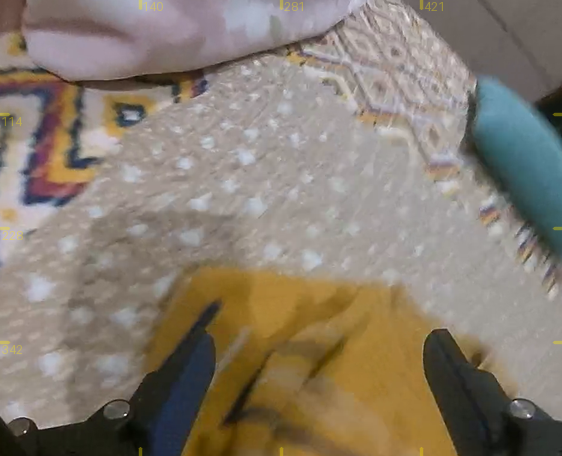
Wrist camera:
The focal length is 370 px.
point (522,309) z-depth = 43.9 cm.
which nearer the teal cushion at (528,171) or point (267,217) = Point (267,217).
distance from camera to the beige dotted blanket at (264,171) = 29.1 cm.
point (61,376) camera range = 14.4 cm.
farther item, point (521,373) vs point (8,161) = Point (521,373).
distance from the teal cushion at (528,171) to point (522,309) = 30.5 cm.
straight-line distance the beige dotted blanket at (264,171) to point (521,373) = 38.6 cm.
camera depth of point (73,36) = 20.7 cm.
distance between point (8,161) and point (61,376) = 13.1 cm.
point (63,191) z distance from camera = 19.3 cm.
